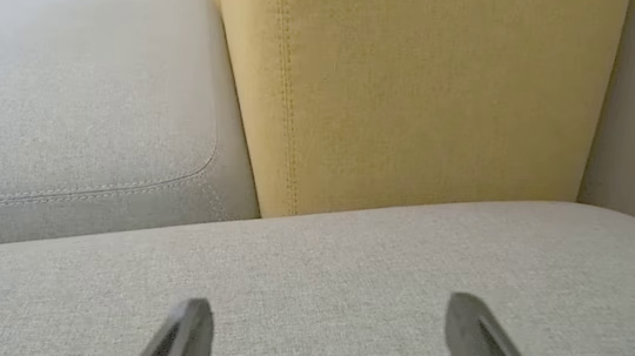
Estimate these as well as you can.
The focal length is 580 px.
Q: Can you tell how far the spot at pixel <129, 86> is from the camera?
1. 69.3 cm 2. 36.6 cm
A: 1. 69.3 cm
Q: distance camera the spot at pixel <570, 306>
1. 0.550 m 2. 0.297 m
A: 2. 0.297 m
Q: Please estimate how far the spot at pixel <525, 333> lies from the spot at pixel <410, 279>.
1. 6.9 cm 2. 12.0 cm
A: 1. 6.9 cm
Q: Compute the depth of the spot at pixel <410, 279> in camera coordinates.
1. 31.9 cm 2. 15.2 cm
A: 1. 31.9 cm
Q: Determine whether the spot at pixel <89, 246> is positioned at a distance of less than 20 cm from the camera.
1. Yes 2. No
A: 2. No
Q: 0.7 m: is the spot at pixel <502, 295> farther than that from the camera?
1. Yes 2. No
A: 2. No
